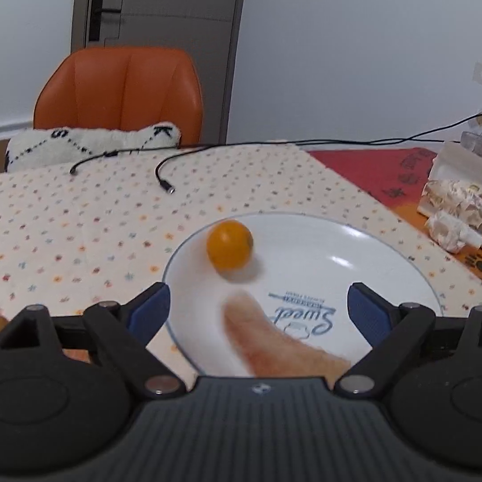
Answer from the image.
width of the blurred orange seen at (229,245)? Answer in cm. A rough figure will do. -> about 4 cm
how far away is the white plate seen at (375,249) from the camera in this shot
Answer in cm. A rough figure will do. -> about 29 cm
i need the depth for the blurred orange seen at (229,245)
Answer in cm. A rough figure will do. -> about 25 cm
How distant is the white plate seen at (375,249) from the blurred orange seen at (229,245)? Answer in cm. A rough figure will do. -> about 13 cm
